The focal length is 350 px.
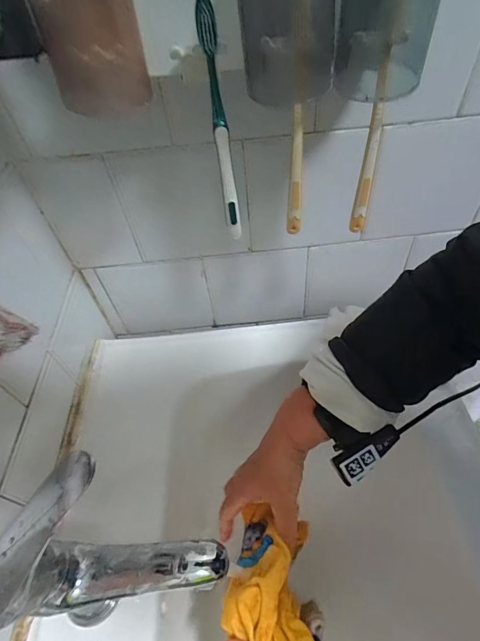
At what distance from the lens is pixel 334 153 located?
0.41 meters

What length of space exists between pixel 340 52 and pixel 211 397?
0.40 metres

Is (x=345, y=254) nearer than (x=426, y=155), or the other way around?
(x=426, y=155)

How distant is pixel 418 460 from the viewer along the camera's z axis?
43.6 cm

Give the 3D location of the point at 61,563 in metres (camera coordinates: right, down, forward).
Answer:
(-0.126, 0.172, 0.254)

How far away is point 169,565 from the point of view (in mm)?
262

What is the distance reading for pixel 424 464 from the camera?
430 millimetres

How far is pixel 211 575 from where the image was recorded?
0.26 metres

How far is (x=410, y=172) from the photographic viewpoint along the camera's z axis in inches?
17.59

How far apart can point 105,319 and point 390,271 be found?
1.538 ft

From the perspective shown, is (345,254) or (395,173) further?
(345,254)

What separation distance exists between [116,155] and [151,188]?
0.167ft

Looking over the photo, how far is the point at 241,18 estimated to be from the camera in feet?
0.74

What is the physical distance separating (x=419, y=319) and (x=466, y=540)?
28.6 centimetres

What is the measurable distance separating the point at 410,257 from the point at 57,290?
0.50 meters

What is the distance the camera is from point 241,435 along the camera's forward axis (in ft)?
1.62

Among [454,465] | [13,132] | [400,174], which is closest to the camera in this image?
[13,132]

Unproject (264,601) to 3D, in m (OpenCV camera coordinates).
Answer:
(0.021, 0.243, 0.305)

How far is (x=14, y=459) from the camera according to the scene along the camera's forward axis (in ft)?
1.13

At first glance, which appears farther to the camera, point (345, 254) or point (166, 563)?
point (345, 254)

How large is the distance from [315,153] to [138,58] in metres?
0.23

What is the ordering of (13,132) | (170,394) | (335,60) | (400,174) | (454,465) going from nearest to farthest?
1. (335,60)
2. (13,132)
3. (454,465)
4. (400,174)
5. (170,394)

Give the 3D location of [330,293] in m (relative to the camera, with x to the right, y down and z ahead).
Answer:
(0.157, -0.045, 0.605)
